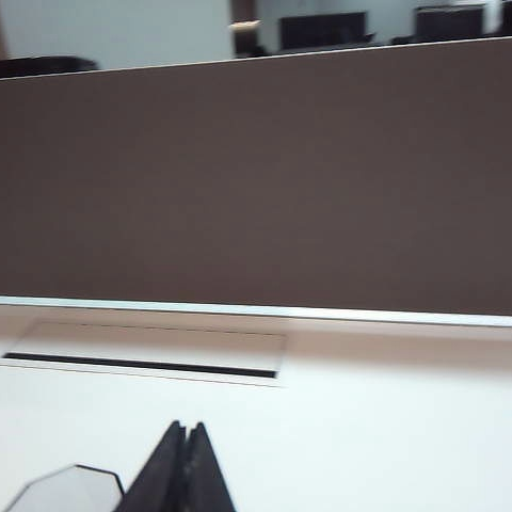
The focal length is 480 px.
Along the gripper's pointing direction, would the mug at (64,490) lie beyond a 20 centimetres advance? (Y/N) N
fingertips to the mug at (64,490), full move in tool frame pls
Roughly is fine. Left 4 inches, down 9 inches and forward 5 inches
